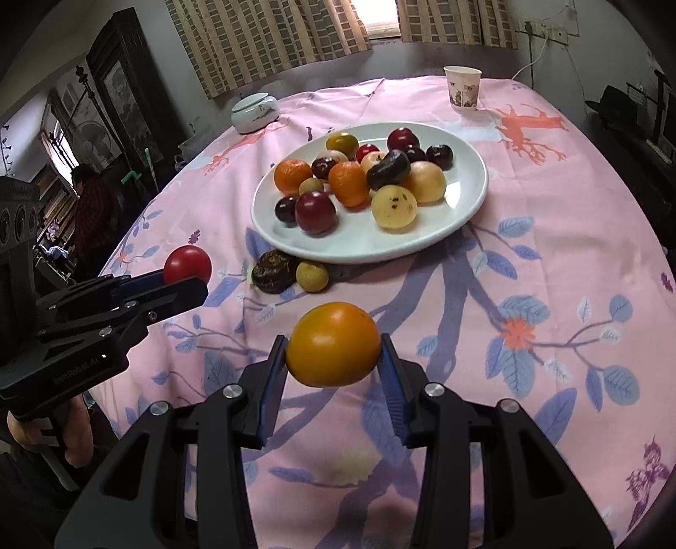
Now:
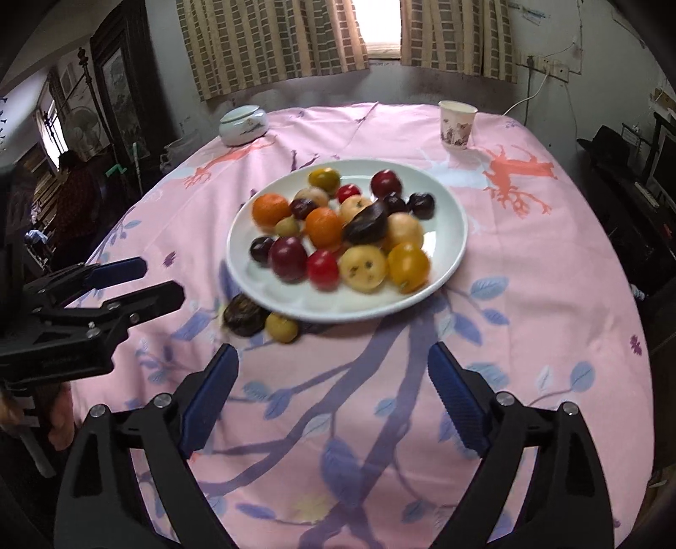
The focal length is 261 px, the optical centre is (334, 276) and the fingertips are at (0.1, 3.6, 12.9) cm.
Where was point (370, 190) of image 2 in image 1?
[388, 147]
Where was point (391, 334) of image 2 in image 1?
[425, 274]
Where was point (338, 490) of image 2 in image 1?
[382, 443]
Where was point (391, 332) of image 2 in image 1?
[424, 272]
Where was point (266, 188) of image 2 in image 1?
[286, 158]
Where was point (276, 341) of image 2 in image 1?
[307, 293]
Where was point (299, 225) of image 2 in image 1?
[322, 184]
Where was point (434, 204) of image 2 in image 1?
[452, 153]
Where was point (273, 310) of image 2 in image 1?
[304, 256]
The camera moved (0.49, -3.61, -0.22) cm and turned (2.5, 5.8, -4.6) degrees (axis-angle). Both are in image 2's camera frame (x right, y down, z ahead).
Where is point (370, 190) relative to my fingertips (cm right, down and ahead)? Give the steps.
In image 1: (388, 147)
Lens distortion: too large to triangulate
Estimated depth ≈ 32.3 cm
Right of the camera ≈ 4.6 cm
Down from the camera ≈ -11.1 cm
Offset = (right, down, depth) - fingertips = (4.6, -11.1, 32.3) - (0.1, 3.6, 12.9) = (4.5, -14.7, 19.4) cm
Is that point where the fingertips would close? no
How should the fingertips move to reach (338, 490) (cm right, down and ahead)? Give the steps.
In image 1: (382, 443)
Lens distortion: too large to triangulate
Estimated depth ≈ 13.2 cm
Right of the camera ≈ 0.3 cm
Down from the camera ≈ 14.5 cm
Offset = (right, down, depth) - fingertips = (0.3, 14.5, 13.2) - (0.1, 3.6, 12.9) = (0.2, 10.9, 0.3) cm
Is that point where the fingertips would close? no
